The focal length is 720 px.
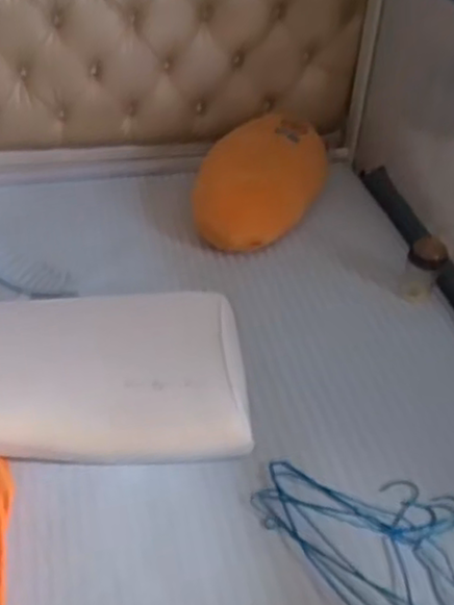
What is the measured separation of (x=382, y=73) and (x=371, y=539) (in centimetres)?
119.5

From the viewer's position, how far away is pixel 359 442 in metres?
1.244

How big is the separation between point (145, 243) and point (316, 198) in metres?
0.410

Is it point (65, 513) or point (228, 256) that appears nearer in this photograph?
point (65, 513)

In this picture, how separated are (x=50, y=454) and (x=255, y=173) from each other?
0.801 meters

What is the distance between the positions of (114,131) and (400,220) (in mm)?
764

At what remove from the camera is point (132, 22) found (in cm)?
175.2

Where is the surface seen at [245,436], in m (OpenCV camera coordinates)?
(0.029, 0.223, 1.186)

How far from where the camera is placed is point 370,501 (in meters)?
1.140

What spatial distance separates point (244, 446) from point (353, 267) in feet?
1.754

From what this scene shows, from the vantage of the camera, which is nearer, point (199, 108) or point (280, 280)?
point (280, 280)

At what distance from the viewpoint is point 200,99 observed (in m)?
1.884

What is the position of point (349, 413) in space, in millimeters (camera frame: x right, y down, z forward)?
(215, 199, 1296)

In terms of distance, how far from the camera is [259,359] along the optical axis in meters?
1.389

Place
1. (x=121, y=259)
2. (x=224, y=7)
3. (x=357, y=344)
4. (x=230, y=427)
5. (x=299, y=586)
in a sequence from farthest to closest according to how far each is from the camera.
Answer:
(x=224, y=7) > (x=121, y=259) > (x=357, y=344) > (x=230, y=427) > (x=299, y=586)

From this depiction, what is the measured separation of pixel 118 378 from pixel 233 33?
100.7 cm

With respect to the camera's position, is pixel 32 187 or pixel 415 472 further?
pixel 32 187

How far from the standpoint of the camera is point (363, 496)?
1150mm

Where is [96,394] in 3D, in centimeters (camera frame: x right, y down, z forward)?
(-22.6, 15.9, 122.0)

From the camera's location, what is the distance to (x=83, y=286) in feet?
4.964

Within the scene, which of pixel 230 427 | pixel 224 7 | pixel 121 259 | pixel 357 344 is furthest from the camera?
pixel 224 7

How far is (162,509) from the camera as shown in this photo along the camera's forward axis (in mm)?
1107

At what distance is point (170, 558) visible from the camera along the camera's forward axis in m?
1.042
